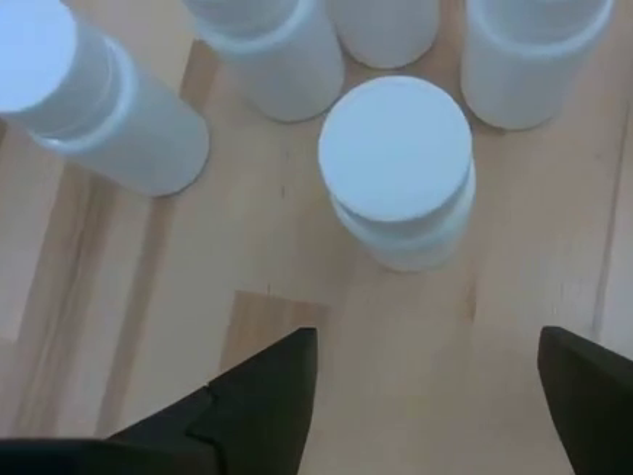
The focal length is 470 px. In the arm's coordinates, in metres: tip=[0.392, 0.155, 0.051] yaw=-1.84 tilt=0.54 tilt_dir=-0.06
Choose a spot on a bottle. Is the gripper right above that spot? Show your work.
Bottle: at (50, 73)
Going straight down, the gripper lands at: (436, 344)
Gap right in the image ≈ -0.098 m
Gap up in the image ≈ 0.070 m
Image right, in the arm's axes = (cos(yaw), sin(yaw)) = (cos(-1.84), sin(-1.84)) = (-0.266, -0.964)
Image up, in the arm's axes = (-sin(yaw), cos(yaw)) = (0.964, -0.266)
Move = gap right × image right + gap up × image up = -0.098 × (-0.266, -0.964) + 0.070 × (0.964, -0.266) = (0.094, 0.076) m
Target = tip + move = (0.392, 0.155) + (0.094, 0.076) = (0.486, 0.231) m
Distance to move = √(0.094² + 0.076²) = 0.121 m
Lined up (within 0.02 m)? 0.121 ≥ 0.02, so no
